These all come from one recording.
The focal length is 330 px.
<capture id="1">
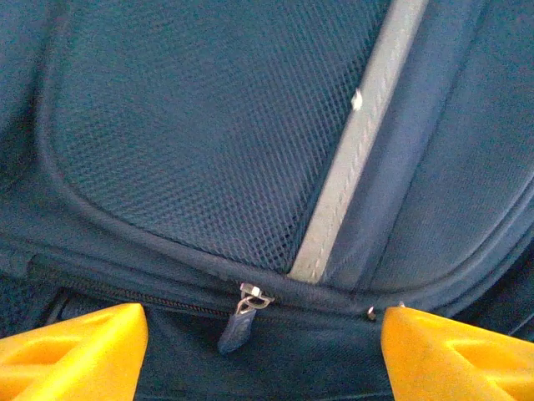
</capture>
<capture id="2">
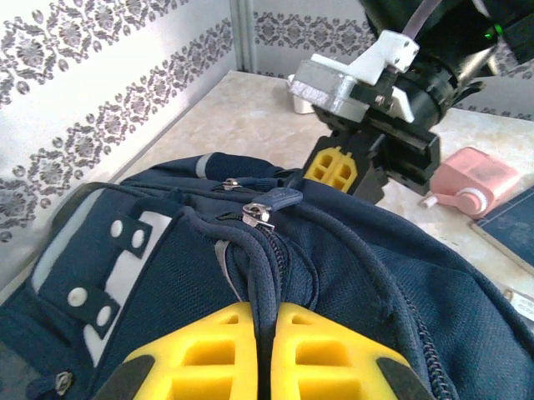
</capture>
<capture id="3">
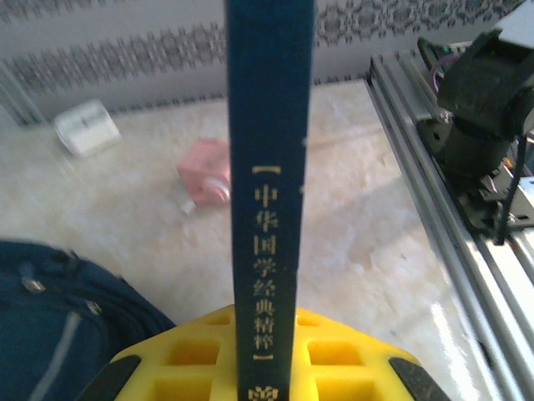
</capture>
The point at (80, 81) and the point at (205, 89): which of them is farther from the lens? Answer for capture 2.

the point at (205, 89)

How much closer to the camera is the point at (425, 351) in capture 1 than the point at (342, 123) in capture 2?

18.1 centimetres

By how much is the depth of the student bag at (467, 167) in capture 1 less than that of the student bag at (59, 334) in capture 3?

15.6 centimetres

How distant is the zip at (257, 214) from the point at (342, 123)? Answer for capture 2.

approximately 16.1 centimetres

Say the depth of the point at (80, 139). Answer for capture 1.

approximately 10.7 centimetres

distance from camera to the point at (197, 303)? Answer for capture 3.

approximately 34.3 centimetres

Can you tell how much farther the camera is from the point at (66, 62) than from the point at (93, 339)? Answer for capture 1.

approximately 3.8 centimetres

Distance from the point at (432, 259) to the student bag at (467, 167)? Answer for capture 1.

approximately 3.4 centimetres

